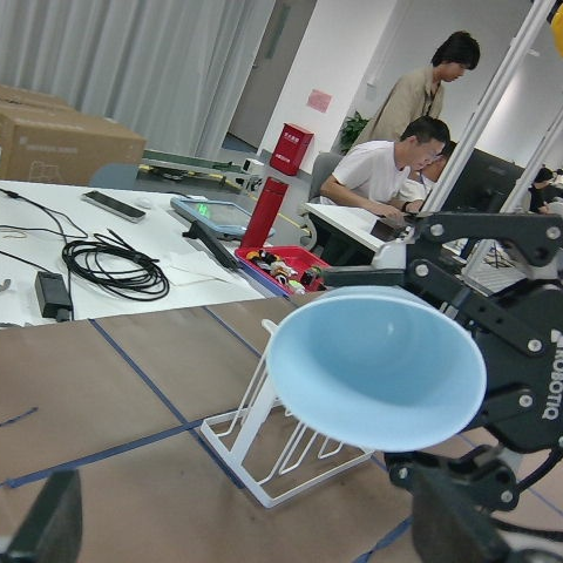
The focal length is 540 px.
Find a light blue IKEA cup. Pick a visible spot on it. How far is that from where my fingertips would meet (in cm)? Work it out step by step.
Where the fingertips would meet: at (252, 478), depth ≈ 16.0 cm
Light blue IKEA cup: at (370, 366), depth ≈ 26.4 cm
Ahead = object depth - fingertip depth = 26.4 - 16.0 = 10.4 cm
Right of the fingertips ≈ 6.5 cm
Down from the fingertips ≈ -1.7 cm
Distance = sqrt(ahead^2 + right^2 + down^2) = sqrt(10.4^2 + 6.5^2 + (-1.7)^2) = 12.4 cm
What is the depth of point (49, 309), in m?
0.907
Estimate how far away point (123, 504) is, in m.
0.548
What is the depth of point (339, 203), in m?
2.739
